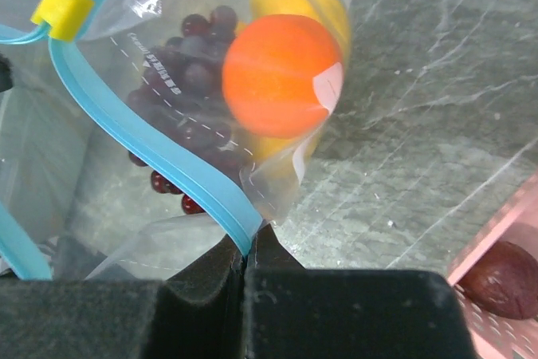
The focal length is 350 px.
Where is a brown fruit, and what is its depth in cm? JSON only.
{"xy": [501, 283], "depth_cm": 24.9}
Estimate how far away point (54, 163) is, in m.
0.481
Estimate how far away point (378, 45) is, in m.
0.333
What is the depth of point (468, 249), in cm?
27.7
